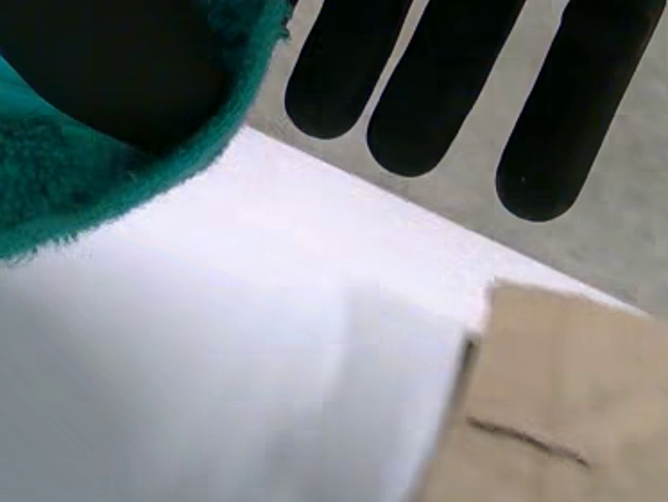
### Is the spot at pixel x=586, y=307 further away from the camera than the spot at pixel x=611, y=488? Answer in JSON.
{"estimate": true}

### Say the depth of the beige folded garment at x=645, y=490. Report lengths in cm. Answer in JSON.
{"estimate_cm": 25.7}

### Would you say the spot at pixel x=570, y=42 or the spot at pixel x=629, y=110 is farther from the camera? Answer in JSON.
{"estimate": "spot at pixel x=629, y=110"}

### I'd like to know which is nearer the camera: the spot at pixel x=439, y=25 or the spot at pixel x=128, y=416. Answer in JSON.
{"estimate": "spot at pixel x=439, y=25"}

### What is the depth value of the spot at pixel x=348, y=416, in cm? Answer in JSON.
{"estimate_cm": 33.3}

